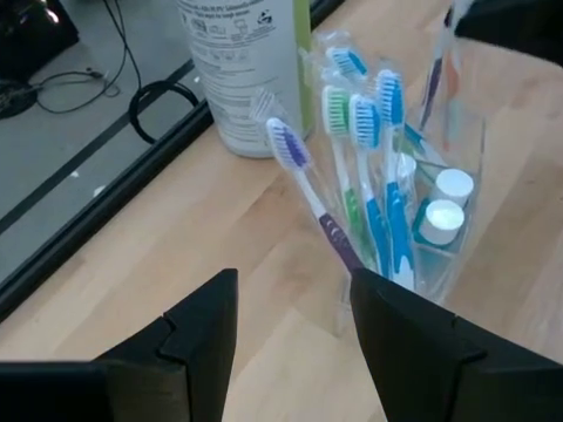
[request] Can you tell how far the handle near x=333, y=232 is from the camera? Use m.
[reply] 0.229m.
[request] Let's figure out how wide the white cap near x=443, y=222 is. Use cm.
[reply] 2.1cm.
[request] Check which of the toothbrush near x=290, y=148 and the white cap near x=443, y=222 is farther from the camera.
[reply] The white cap.
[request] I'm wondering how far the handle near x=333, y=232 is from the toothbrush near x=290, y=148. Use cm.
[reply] 6.2cm.
